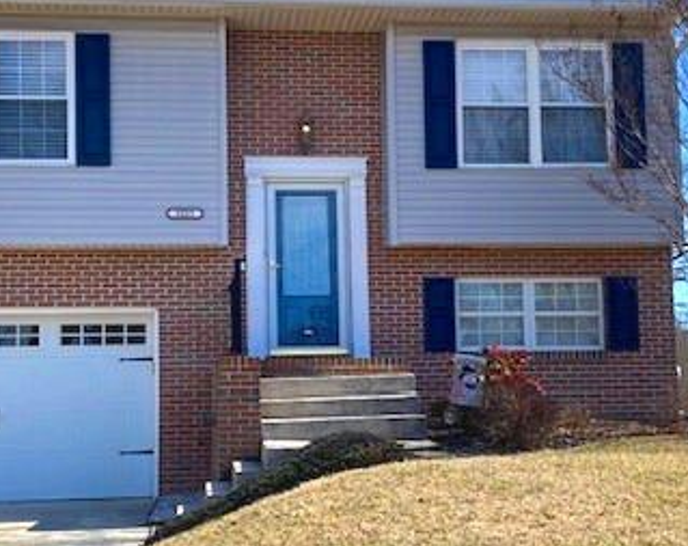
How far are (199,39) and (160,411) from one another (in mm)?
4216

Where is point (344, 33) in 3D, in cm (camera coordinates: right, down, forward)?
(0, -285, 1291)

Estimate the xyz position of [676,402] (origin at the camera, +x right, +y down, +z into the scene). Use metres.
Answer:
(3.94, 1.53, 12.68)

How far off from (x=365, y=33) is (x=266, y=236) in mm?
2722

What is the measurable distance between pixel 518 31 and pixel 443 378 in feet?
13.7

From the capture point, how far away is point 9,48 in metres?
12.1

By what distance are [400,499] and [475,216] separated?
574cm

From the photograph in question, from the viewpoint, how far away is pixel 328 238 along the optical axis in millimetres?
12605

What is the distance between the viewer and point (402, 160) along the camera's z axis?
12.4m

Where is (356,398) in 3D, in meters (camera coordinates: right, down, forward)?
(0.13, 1.25, 10.70)

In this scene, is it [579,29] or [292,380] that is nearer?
[292,380]

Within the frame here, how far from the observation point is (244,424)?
10.4 m

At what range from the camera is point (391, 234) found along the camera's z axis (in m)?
12.3

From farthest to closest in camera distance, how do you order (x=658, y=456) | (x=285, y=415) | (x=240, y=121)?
(x=240, y=121)
(x=285, y=415)
(x=658, y=456)

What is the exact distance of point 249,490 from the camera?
29.3 feet

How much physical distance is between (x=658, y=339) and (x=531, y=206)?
7.35 feet

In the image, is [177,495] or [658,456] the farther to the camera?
[177,495]

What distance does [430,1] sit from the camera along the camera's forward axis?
12222mm

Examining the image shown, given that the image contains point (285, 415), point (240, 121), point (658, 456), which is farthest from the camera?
point (240, 121)

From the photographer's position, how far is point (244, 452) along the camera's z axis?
10267 mm

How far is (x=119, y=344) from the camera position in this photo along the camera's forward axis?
12.3m

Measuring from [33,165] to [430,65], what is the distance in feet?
15.2
